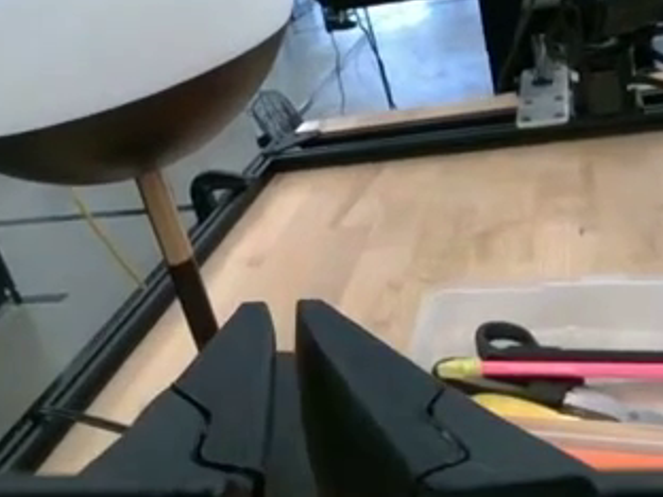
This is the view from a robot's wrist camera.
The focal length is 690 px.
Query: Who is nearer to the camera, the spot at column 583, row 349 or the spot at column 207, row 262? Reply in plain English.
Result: The spot at column 583, row 349, by the look of it.
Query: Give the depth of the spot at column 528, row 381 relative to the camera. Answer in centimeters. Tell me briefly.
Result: Somewhere near 42.4 centimetres.
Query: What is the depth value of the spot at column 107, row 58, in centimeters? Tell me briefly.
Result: Roughly 22.8 centimetres from the viewpoint.
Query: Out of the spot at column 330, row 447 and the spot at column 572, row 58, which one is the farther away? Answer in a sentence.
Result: The spot at column 572, row 58 is further.
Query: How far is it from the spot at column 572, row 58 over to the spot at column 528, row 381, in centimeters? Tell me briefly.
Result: Roughly 42.1 centimetres.
